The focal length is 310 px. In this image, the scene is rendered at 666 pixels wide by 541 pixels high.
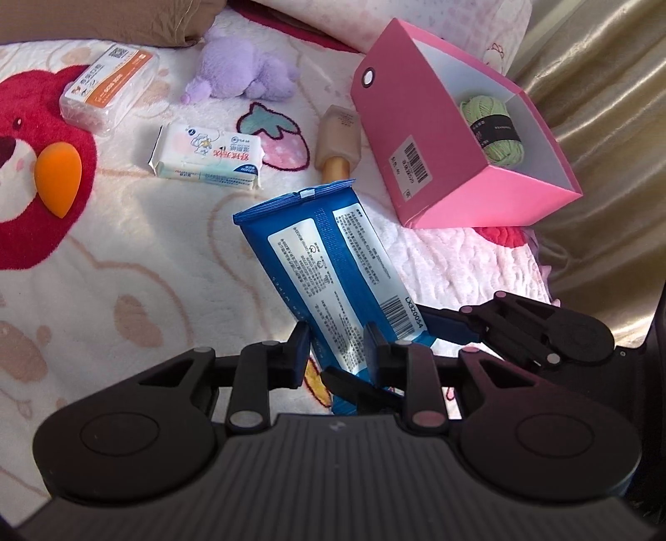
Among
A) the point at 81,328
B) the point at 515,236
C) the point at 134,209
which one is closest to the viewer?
the point at 81,328

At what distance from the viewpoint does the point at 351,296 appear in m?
0.16

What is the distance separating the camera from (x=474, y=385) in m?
0.07

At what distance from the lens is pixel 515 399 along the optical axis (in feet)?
0.20

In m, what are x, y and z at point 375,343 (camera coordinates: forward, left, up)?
(0.116, -0.015, -0.033)

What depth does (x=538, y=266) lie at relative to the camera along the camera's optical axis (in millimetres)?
382

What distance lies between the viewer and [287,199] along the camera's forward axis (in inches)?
6.48

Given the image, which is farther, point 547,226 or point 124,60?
point 547,226

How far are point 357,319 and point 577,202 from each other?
700 millimetres

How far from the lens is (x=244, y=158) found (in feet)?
0.70

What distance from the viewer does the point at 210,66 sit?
21.8 cm

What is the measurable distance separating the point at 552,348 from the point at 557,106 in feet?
2.44

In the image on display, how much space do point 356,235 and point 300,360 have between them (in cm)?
8.9

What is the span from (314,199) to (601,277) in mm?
674

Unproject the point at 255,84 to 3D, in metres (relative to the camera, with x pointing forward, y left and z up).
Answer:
(0.244, 0.072, 0.155)

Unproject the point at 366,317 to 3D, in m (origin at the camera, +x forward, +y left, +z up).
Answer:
(0.163, -0.017, -0.032)

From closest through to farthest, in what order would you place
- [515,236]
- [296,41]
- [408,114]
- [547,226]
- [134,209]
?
[134,209]
[408,114]
[296,41]
[515,236]
[547,226]

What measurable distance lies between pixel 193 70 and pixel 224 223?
0.575 ft

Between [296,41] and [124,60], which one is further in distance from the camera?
[296,41]

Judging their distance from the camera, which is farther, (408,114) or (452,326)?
(408,114)

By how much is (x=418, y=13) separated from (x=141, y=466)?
51.7cm

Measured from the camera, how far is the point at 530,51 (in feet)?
1.67

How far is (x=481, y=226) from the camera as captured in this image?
1.124 ft
